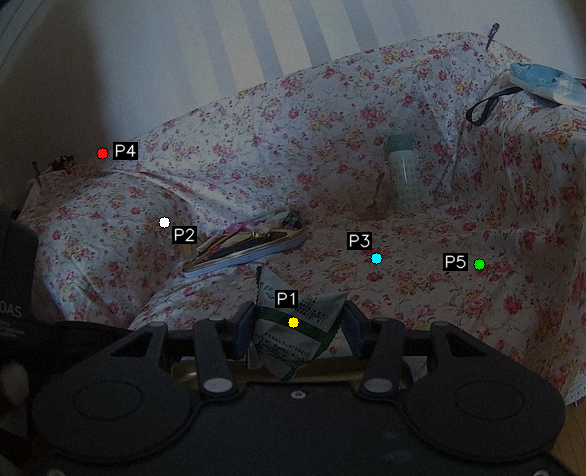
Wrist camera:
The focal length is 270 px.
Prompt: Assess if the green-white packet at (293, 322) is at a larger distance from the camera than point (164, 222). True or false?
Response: false

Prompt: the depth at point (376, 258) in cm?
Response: Maybe 46.7 cm.

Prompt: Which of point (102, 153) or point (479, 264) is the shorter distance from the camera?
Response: Should be point (479, 264).

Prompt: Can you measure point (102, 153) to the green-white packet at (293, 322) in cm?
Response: approx 103.3 cm

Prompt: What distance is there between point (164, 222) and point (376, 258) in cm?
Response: ~54.5 cm

